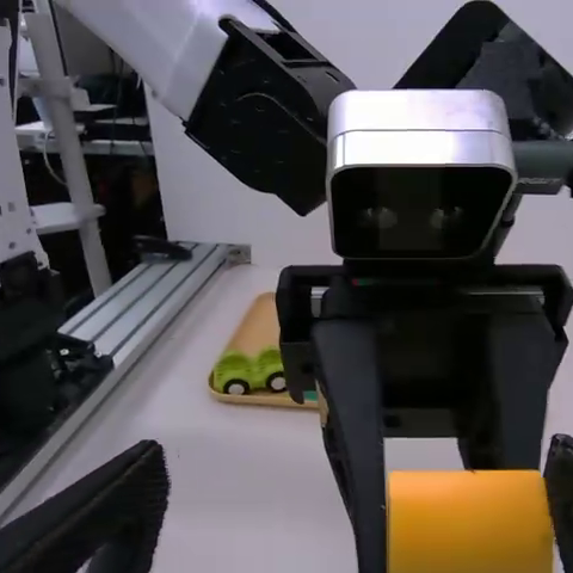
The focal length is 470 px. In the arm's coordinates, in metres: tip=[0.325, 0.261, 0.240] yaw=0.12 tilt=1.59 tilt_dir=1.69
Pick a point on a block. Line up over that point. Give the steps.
Block: at (469, 523)
Where the gripper would land: (352, 558)
Offset right in the picture: about 0.021 m
Offset up in the picture: about -0.013 m, after correcting for the viewing angle (in raw pixels, the point is above the landing spot)
Picture right, in the arm's axes = (cos(yaw), sin(yaw)) = (cos(0.12), sin(0.12)) = (0.993, 0.120)
Picture up, in the arm's axes = (-sin(yaw), cos(yaw)) = (-0.120, 0.993)
Move = offset right * picture right + offset up * picture up = 0.021 * (0.993, 0.120) + (-0.013) * (-0.120, 0.993) = (0.022, -0.010) m
Goal = tip + move = (0.325, 0.261) + (0.022, -0.010) = (0.347, 0.251) m
Length of the move = sqrt(0.022^2 + (-0.010)^2) = 0.024 m
Already lined up (within 0.02 m)? 0.024 >= 0.02, so no
